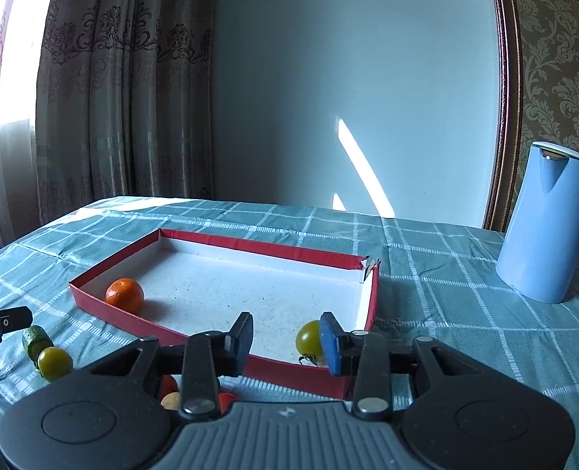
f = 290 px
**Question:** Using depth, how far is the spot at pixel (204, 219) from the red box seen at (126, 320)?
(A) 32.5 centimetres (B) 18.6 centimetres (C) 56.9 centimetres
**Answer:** A

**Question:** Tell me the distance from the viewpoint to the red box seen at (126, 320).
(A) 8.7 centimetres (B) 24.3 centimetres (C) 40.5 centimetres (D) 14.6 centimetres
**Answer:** B

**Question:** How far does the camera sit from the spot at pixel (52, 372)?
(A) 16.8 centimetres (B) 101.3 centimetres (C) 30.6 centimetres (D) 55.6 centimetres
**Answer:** A

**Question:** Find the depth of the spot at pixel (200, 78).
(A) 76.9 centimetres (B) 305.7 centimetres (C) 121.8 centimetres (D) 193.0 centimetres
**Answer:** C

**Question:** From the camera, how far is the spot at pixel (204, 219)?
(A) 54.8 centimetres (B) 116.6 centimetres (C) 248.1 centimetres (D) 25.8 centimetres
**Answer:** A

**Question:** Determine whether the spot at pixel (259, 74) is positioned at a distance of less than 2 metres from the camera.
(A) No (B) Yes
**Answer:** B

